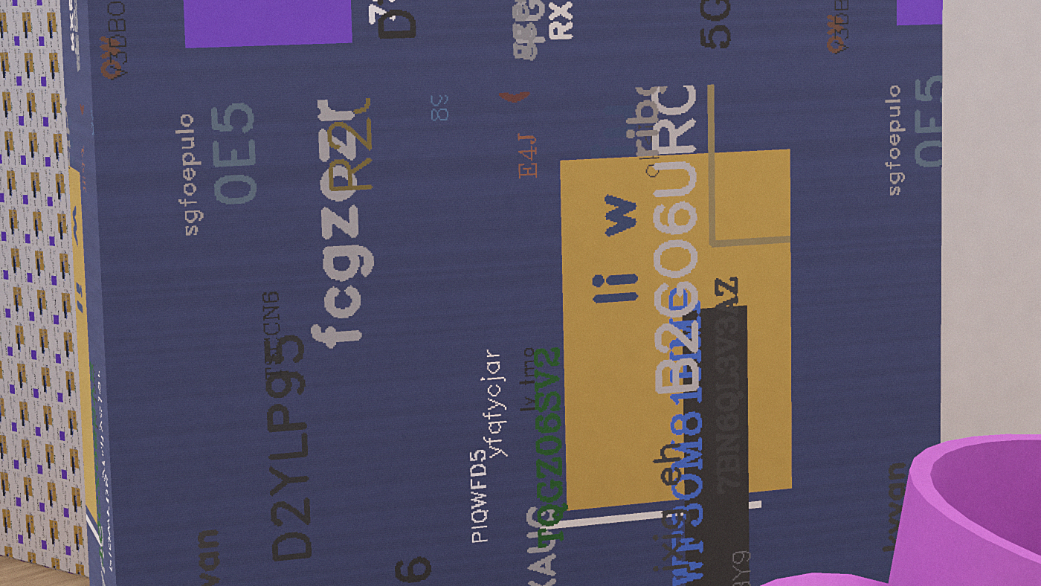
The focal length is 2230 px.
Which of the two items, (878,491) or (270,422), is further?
(878,491)

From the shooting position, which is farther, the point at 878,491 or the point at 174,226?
the point at 878,491

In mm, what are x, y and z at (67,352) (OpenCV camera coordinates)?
(-694, 91, 3420)

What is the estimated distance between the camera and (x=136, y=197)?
0.516 metres

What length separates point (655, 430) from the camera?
564mm

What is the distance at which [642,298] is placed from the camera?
21.97 inches

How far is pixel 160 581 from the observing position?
1.737 ft

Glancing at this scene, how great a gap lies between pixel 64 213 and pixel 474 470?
9.574 ft

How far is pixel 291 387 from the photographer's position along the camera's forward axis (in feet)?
1.750

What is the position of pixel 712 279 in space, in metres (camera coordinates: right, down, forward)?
(0.048, -0.003, 0.563)

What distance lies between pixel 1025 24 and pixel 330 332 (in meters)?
3.218

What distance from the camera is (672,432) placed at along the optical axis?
56.5 centimetres

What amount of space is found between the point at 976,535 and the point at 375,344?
0.259 meters

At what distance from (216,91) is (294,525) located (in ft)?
0.347

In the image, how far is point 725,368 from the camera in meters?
0.568

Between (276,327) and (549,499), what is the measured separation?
3.27 inches

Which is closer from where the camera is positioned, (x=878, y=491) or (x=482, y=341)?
(x=482, y=341)

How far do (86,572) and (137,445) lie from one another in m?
3.016

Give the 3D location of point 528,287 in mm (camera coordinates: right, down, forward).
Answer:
(2, -1, 548)

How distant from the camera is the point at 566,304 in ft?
1.811

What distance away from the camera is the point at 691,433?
22.32 inches
